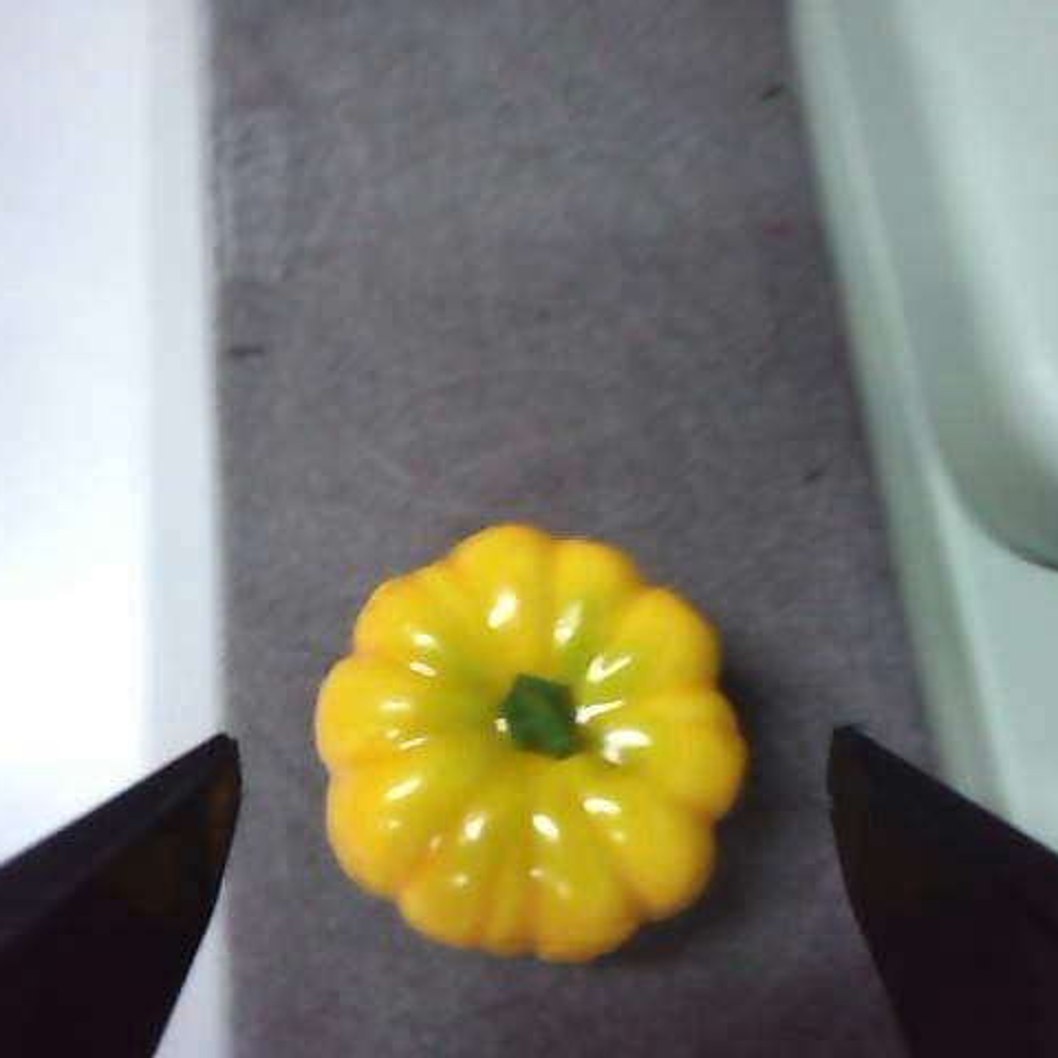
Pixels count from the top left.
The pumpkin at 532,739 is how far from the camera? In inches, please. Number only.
6.2
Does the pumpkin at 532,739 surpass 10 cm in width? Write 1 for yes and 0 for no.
0
